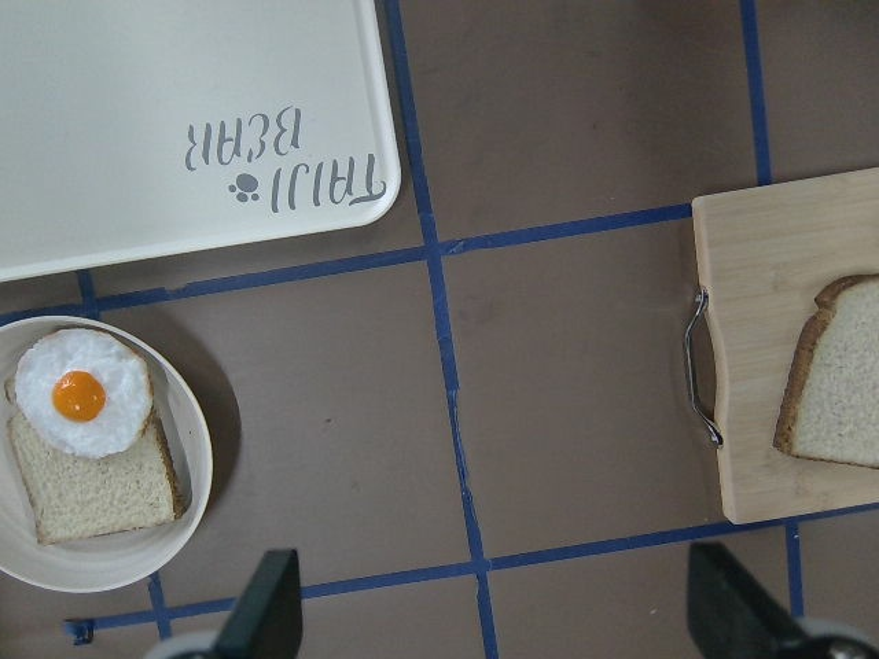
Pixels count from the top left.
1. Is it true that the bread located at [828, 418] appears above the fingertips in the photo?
Yep
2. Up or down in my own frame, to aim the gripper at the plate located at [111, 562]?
Down
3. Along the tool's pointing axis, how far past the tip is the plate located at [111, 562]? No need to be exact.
29 cm
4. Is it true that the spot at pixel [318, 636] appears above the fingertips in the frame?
Nope
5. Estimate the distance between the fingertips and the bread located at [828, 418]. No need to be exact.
38 cm
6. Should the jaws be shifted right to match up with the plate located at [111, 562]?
Nope
